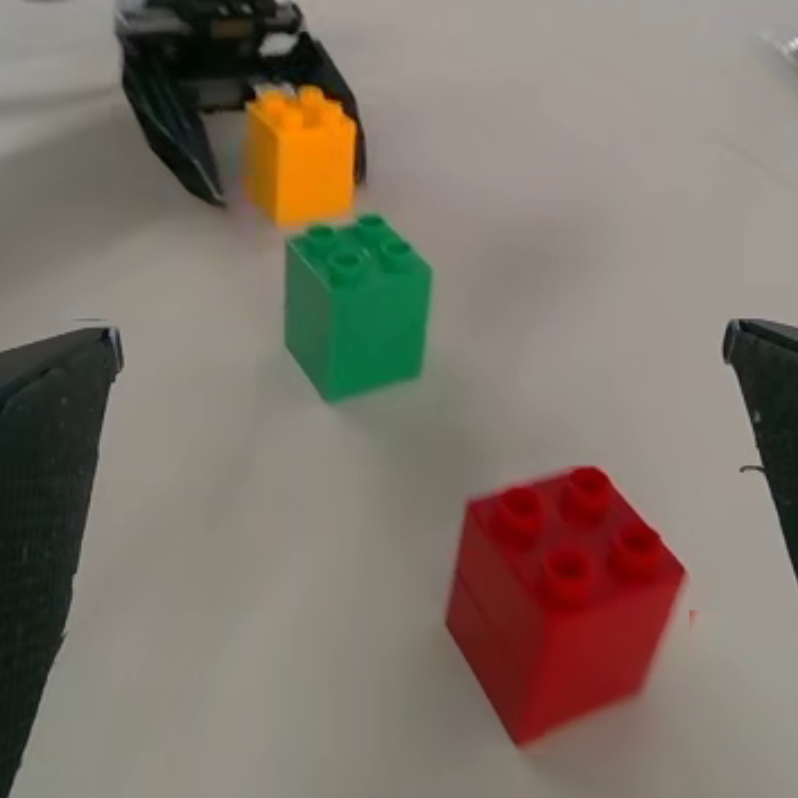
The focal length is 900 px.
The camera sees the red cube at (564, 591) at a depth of 15 cm.
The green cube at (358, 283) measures 4 cm across.
